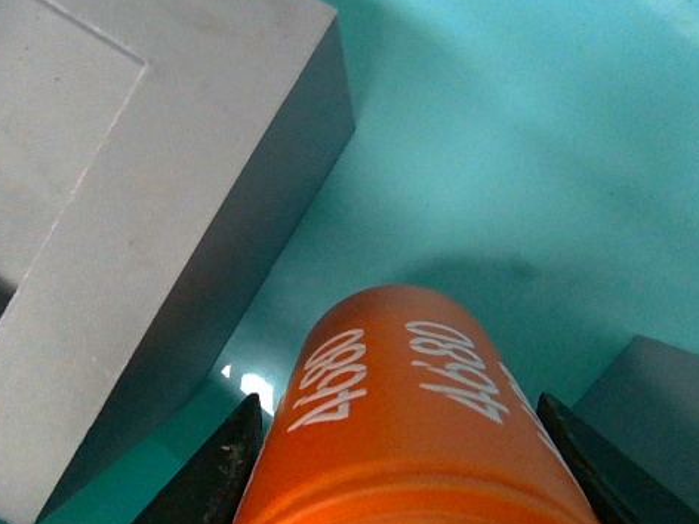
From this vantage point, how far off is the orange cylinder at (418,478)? approximately 2.3 in
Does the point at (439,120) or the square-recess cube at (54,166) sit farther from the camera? the point at (439,120)
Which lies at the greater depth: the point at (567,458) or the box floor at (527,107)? the box floor at (527,107)
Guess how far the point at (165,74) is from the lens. approximately 3.3 in
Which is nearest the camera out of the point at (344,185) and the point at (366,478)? the point at (366,478)
